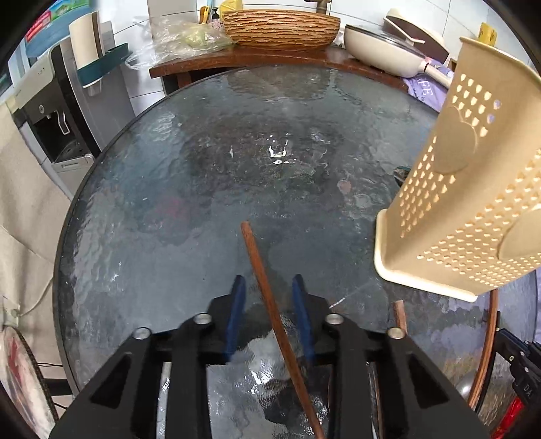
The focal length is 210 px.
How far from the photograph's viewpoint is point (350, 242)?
5.87 inches

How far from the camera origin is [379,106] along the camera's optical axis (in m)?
0.282

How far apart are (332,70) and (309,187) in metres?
0.410

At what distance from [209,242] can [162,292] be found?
0.050 m

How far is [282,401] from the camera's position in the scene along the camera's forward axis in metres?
0.093

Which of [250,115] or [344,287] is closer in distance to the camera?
[344,287]

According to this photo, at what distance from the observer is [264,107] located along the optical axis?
0.812 ft

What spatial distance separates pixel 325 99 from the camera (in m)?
0.273

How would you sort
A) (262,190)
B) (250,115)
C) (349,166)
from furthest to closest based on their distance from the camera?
(250,115) → (349,166) → (262,190)

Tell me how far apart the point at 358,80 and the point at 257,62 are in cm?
27.3

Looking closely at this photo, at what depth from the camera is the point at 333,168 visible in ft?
0.620

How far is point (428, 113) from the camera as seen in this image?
31.6 cm

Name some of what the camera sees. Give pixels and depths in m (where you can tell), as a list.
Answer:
- brown wooden chopstick (262, 270): 0.135 m
- woven basket (280, 26)
- glass table (168, 202)

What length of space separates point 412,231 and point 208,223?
5.51 inches

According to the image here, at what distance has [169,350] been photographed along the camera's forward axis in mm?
63

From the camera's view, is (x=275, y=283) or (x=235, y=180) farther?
(x=235, y=180)

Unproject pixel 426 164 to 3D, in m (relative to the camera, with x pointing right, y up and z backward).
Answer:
(0.091, 0.036, -0.092)

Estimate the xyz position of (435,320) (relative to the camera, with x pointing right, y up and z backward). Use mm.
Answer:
(133, -75, -115)
